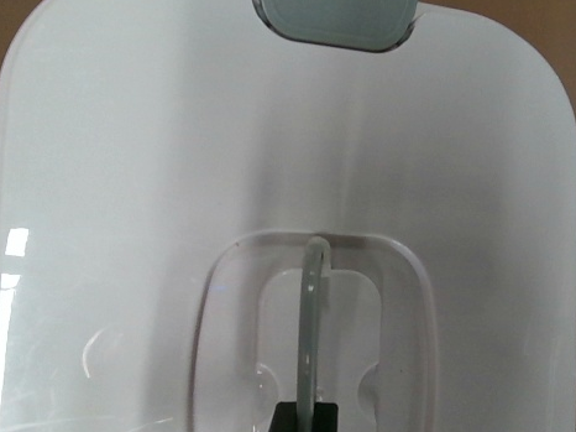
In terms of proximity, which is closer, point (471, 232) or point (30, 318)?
point (30, 318)

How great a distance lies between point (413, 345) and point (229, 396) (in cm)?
7.7

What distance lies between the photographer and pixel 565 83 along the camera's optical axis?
0.365 meters

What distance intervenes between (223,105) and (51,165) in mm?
65

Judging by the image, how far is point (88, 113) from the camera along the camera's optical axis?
18.2 centimetres

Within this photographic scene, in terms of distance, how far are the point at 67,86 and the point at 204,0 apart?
0.193 feet

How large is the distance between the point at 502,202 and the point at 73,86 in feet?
0.560

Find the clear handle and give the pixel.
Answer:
(310, 321)

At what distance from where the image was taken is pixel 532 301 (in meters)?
0.187

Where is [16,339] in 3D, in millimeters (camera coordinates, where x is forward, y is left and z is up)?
(167, 91, -42)

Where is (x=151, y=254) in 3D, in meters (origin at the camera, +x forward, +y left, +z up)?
(0.186, 0.051, -0.015)

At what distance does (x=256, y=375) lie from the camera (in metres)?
0.186

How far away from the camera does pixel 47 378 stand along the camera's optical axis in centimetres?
16.9

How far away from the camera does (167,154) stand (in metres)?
0.189

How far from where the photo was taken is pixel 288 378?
187 millimetres

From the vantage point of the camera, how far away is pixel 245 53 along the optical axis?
0.632ft

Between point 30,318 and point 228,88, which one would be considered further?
point 228,88

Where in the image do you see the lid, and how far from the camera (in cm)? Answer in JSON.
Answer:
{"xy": [122, 197], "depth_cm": 18.4}
